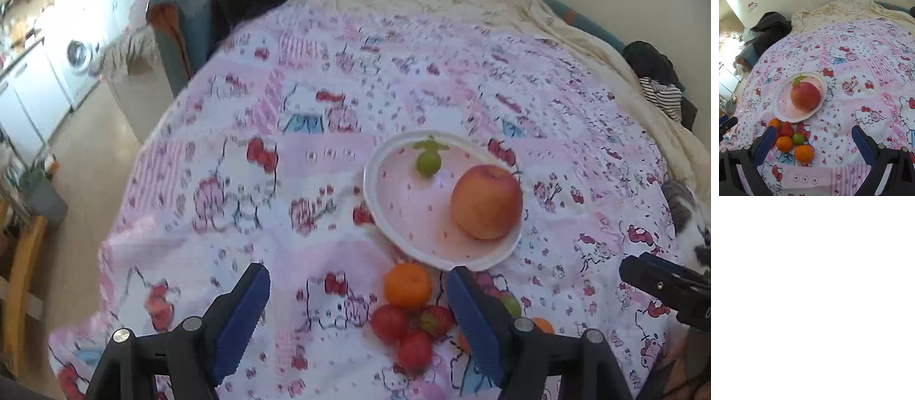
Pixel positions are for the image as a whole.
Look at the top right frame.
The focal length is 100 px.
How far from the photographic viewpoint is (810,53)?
0.446m

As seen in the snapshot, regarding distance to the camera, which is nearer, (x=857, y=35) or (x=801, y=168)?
(x=801, y=168)

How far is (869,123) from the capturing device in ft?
0.602

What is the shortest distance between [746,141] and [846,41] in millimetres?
619

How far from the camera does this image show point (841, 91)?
276 millimetres

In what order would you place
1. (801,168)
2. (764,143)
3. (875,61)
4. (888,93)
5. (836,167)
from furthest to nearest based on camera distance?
(875,61)
(888,93)
(801,168)
(836,167)
(764,143)

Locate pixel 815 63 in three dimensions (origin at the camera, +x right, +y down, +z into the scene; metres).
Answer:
(-0.007, -0.144, 0.380)

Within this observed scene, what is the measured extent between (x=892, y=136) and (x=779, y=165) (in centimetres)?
27.7

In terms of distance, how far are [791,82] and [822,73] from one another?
12.9 centimetres

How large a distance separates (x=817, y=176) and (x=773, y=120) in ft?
0.652

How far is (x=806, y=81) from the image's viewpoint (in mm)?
351

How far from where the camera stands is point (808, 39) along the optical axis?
551 mm

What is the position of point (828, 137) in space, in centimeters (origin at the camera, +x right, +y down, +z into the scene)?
(2.7, 9.4, 21.4)

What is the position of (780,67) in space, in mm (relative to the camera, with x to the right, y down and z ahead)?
(-185, -156, 454)

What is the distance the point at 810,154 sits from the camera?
0.181 m

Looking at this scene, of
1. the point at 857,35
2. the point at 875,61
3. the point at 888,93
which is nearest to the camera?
the point at 888,93

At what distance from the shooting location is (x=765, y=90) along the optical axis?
0.384m

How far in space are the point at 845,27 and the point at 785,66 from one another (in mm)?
469

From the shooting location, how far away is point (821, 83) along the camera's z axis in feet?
1.006

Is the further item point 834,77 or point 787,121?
point 834,77

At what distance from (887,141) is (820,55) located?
15.58 inches

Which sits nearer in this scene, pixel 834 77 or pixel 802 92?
pixel 802 92

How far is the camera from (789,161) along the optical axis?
7.72 inches
